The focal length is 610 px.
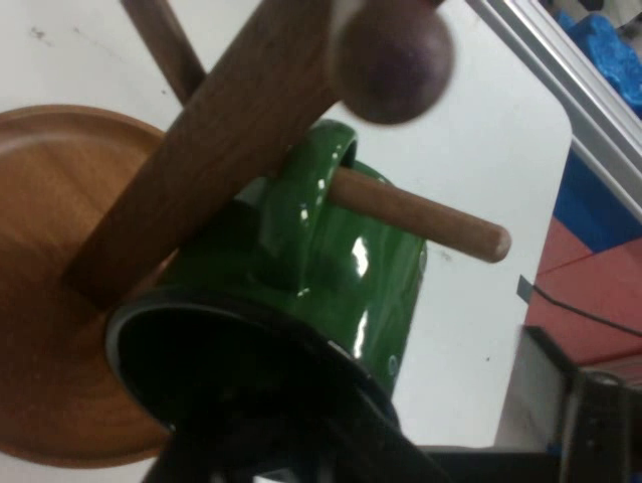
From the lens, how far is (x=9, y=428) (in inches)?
8.56

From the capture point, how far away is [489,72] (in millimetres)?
494

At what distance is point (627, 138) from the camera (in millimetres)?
721

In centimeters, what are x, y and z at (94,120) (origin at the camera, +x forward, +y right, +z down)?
(27.9, -10.3, -5.5)

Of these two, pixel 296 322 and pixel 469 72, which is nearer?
pixel 296 322

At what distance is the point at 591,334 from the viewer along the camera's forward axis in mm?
1104

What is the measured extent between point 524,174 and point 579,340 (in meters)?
0.771

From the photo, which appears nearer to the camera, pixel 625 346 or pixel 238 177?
pixel 238 177

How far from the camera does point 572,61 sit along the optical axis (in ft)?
2.283

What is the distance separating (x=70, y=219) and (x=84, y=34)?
103 mm

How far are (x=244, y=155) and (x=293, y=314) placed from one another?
0.132 feet

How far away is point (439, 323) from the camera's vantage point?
0.368m

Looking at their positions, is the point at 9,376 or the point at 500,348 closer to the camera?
the point at 9,376

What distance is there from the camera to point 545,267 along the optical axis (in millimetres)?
1006

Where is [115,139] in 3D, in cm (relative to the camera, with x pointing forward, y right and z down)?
(28.3, -9.5, -4.7)

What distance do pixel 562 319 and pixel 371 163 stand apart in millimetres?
849

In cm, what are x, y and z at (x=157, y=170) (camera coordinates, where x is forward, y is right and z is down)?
(16.1, -4.3, -1.9)

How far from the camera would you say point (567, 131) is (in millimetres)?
528

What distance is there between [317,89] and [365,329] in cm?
6.8

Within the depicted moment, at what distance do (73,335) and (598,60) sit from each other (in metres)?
0.730

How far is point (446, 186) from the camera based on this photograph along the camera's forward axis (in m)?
0.415

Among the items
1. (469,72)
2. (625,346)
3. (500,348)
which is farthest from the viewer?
(625,346)

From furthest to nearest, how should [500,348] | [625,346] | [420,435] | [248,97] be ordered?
[625,346]
[500,348]
[420,435]
[248,97]
